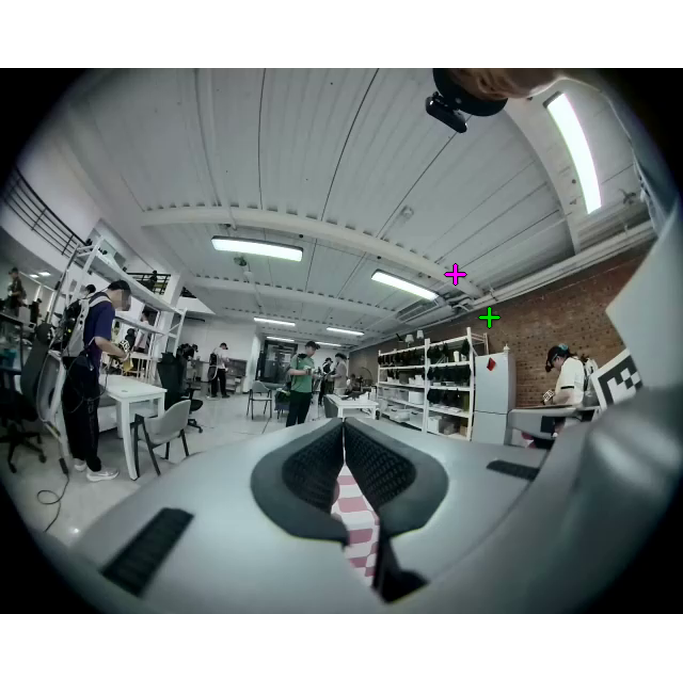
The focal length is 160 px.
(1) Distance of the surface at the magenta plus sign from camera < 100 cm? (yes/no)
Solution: no
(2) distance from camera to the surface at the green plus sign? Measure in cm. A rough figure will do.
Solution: 236 cm
